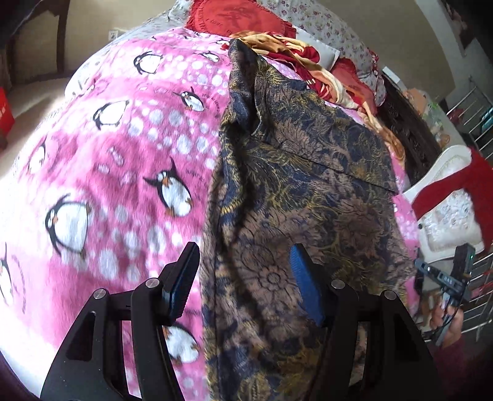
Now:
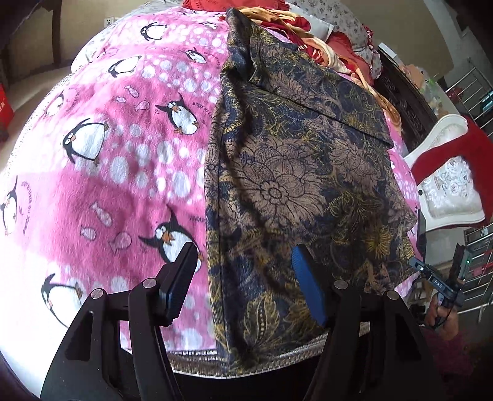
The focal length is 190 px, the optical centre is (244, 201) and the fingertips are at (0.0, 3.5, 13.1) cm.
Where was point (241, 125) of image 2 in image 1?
[241, 204]
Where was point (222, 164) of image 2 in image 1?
[218, 257]
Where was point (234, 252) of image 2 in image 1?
[230, 343]
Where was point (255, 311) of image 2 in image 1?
[248, 386]
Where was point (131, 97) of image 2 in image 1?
[115, 165]
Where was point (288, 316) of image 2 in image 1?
[278, 387]
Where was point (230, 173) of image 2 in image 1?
[227, 266]
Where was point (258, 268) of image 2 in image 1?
[253, 354]
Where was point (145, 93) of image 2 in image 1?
[131, 160]
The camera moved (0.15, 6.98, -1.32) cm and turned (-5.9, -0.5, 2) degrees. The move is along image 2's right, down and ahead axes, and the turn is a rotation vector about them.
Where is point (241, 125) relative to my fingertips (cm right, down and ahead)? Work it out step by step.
Same point in image 1: (241, 204)
Lens distortion: too large to triangulate
Depth ~ 20.7 cm
Right of the camera ~ -0.3 cm
Down from the camera ~ -8.8 cm
From the fingertips = (right, down, depth) - fingertips = (-0.3, -8.8, 20.7) - (0.0, 3.5, 13.1) = (-0.3, -12.3, 7.6) cm
If I closed now, would that point be between the fingertips? no
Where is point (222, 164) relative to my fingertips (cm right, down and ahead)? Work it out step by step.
Same point in image 1: (218, 257)
Lens distortion: small
Corrected for the turn = (218, 257) rotated by (5.9, 0.5, -2) degrees = (222, 237)
Shift in y = 237 - 164 = 73 px
Pixels from centre = 237 - 201 = 36 px
Depth = (focal length * move down - pixels from centre * move ahead) / shift = (190 * 6.98 - 36 * (-1.32)) / 73 = (1326.2 - (-47.52)) / 73 = 1373.72 / 73 = 18.8 cm
Right of the camera = (x - centre x) * depth / focal length = (222 - 244) * 18.8 / 190 = -2.2 cm
Down from the camera = (y - centre y) * depth / focal length = (164 - 201) * 18.8 / 190 = -3.7 cm
From the fingertips = (right, down, depth) - fingertips = (-2.2, -3.7, 18.8) - (0.0, 3.5, 13.1) = (-2.2, -7.2, 5.7) cm
If I closed now, would that point be between the fingertips? no
